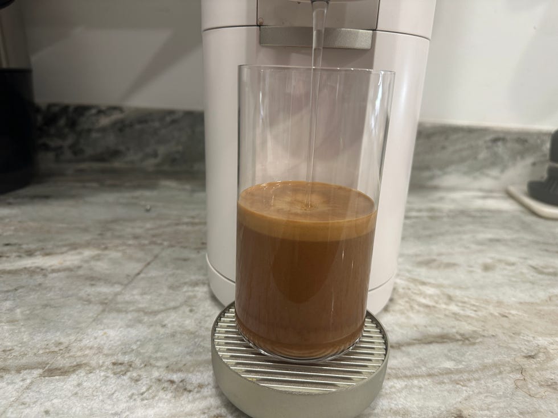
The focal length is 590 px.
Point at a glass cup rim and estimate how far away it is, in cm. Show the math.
Pixel: (310, 68)
Edge pixels: (238, 66), (394, 71)
Size in the image = sqrt((394 - 238)^2 + (71 - 66)^2) = 156 px
True size ≈ 7.1 cm
Depth = focal length * true size / size in the image = 590 * 7.1 / 156 = 26.9 cm
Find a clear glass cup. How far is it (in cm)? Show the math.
Pixel: (308, 206)
Edge pixels: (296, 359), (321, 70)
Size in the image = sqrt((321 - 296)^2 + (359 - 70)^2) = 290 px
True size ≈ 13.8 cm
Depth = focal length * true size / size in the image = 590 * 13.8 / 290 = 28.1 cm
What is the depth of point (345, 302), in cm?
27.8
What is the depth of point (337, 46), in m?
0.291
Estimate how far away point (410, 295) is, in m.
0.391
